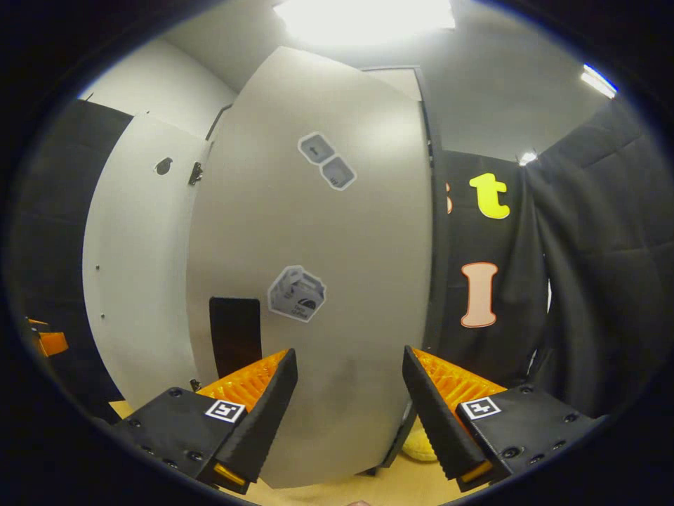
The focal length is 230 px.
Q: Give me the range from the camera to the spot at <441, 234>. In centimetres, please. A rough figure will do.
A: Approximately 25 centimetres
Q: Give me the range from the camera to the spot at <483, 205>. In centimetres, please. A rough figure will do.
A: Approximately 88 centimetres
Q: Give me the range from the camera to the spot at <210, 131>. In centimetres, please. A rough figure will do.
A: Approximately 45 centimetres
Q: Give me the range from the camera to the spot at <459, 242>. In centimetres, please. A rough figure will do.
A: Approximately 85 centimetres
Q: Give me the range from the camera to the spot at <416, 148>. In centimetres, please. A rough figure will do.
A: Approximately 27 centimetres
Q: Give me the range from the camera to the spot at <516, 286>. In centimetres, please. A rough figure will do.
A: Approximately 74 centimetres
